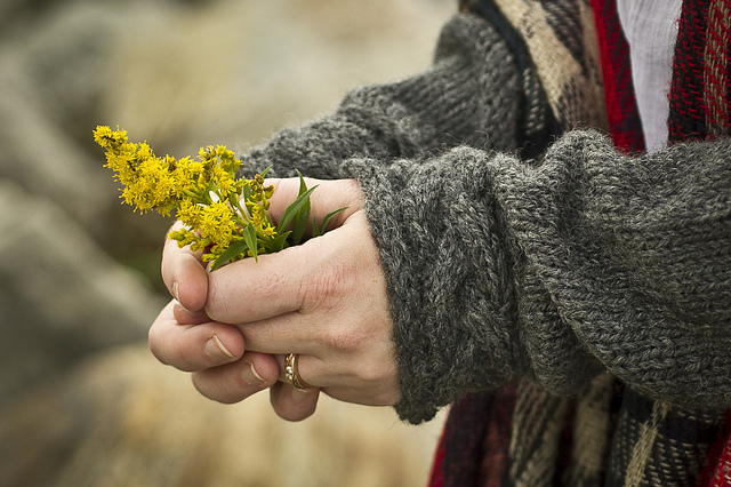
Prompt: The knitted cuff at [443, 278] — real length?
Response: roughly 112 mm

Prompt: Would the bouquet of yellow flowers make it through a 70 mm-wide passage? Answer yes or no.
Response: yes

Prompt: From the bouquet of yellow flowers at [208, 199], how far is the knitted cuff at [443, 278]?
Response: roughly 120 mm

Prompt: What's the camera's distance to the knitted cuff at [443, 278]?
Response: roughly 377 mm

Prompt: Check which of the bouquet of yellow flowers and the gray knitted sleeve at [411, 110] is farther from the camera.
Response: the gray knitted sleeve

